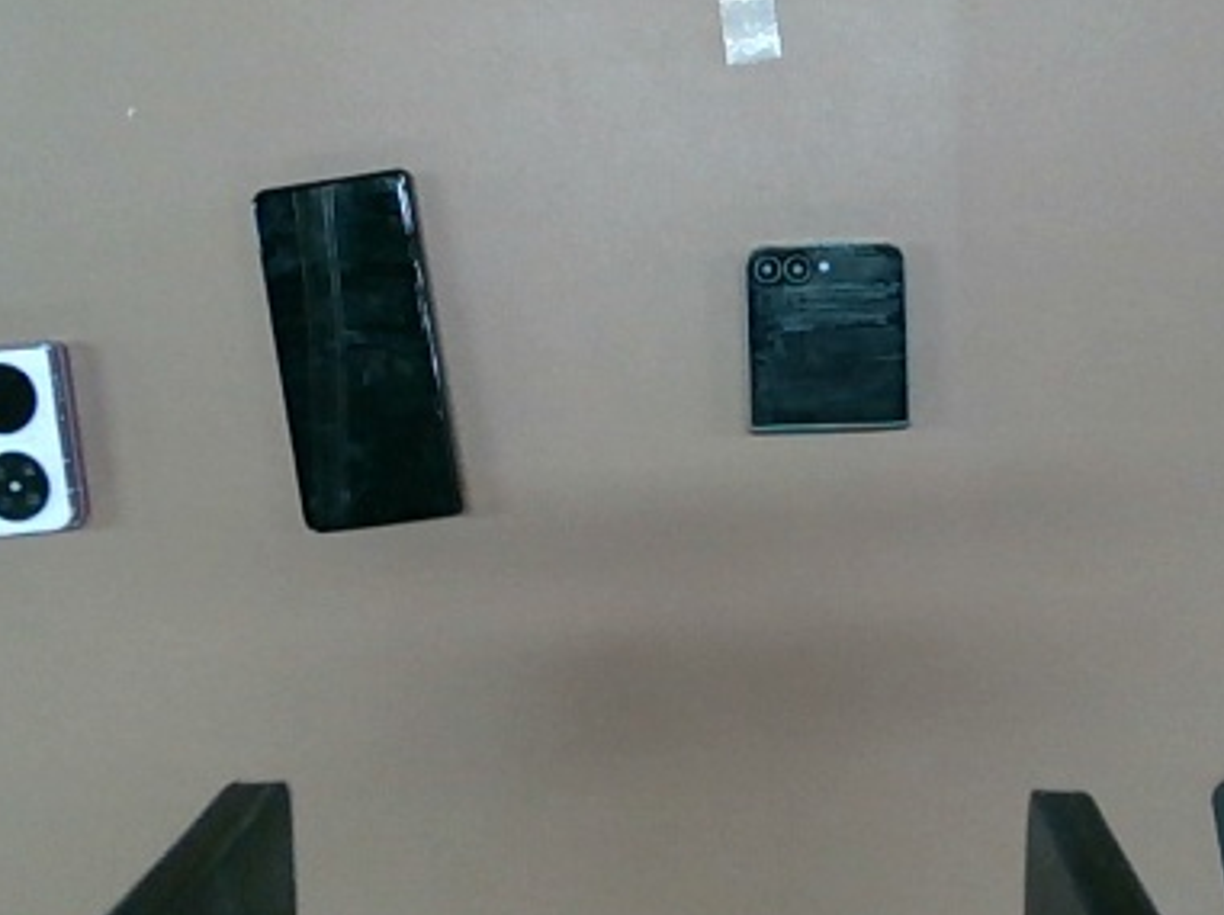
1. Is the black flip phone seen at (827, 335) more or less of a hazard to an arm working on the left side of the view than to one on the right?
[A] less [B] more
A
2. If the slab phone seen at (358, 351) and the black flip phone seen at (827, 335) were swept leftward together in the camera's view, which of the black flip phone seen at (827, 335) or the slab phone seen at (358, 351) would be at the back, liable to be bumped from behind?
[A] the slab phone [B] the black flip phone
B
